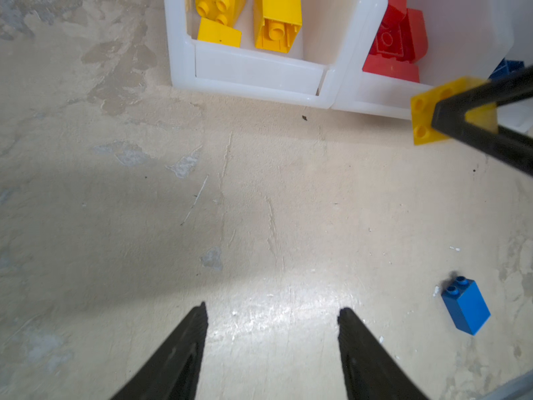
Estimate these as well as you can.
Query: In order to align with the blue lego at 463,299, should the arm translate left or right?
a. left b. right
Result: b
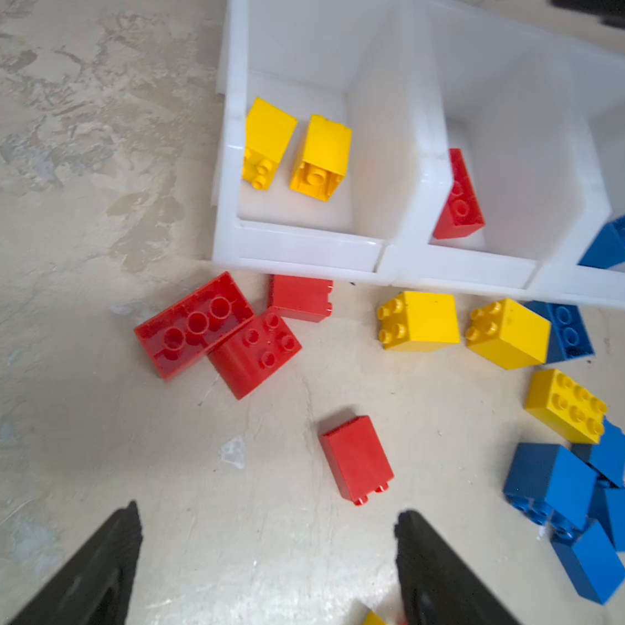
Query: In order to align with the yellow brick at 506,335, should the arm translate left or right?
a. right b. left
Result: a
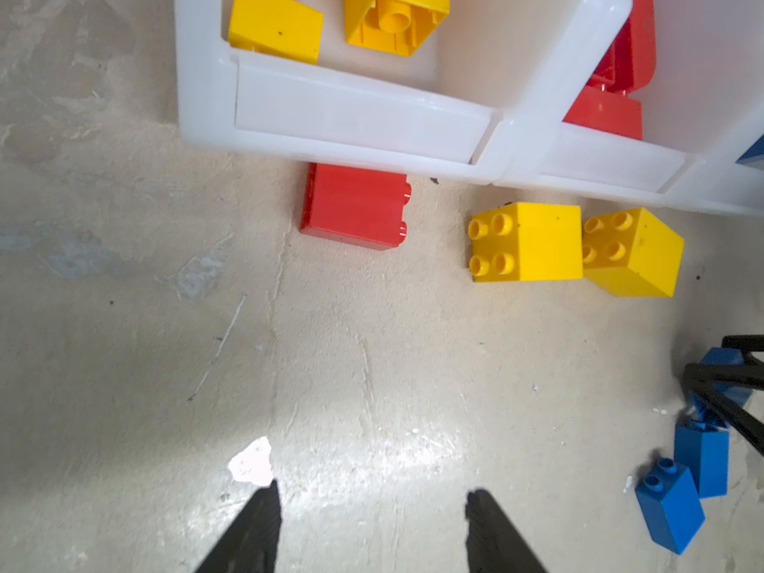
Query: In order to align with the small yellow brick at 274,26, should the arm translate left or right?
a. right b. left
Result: b
